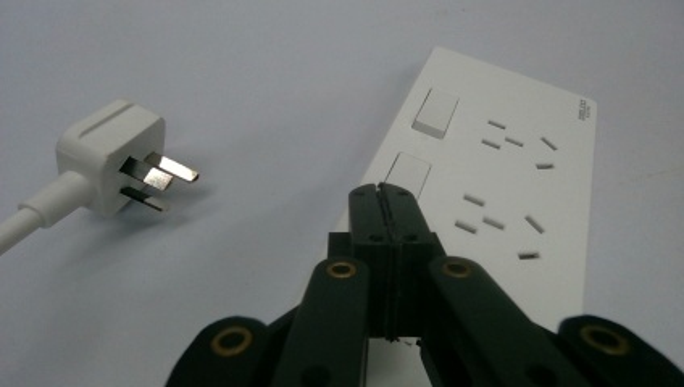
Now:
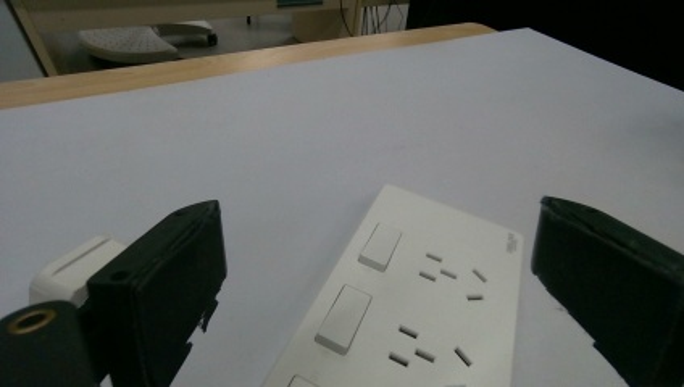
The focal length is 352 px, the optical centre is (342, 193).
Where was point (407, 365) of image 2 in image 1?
[475, 232]
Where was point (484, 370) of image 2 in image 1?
[558, 237]
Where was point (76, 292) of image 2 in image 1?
[109, 156]
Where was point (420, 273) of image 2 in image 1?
[482, 141]
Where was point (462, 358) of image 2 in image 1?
[534, 226]
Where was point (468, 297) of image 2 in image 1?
[538, 166]
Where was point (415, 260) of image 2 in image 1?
[476, 127]
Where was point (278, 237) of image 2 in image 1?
[314, 112]
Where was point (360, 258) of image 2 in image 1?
[414, 124]
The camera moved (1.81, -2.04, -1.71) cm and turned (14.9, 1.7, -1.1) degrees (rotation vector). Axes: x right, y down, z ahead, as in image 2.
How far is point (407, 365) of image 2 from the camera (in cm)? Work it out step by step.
Match in image 1: (475, 232)
Lens distortion: small
Without the rotation = (475, 232) rotated by (-14.9, -1.7, 1.1) degrees = (470, 331)
Parallax in x = 470 - 407 = 63 px
Pixels from centre = 470 - 342 = 128 px
Depth = (focal length * move right - pixels from centre * move ahead) / parallax = (352 * 1.81 - 128 * (-1.71)) / 63 = (637.12 - (-218.88)) / 63 = 856 / 63 = 13.6 cm
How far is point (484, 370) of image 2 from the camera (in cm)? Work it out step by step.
Match in image 1: (558, 237)
Lens distortion: small
Without the rotation = (558, 237) rotated by (-14.9, -1.7, 1.1) degrees = (557, 338)
Parallax in x = 557 - 484 = 73 px
Pixels from centre = 557 - 342 = 215 px
Depth = (focal length * move right - pixels from centre * move ahead) / parallax = (352 * 1.81 - 215 * (-1.71)) / 73 = (637.12 - (-367.65)) / 73 = 1004.77 / 73 = 13.8 cm
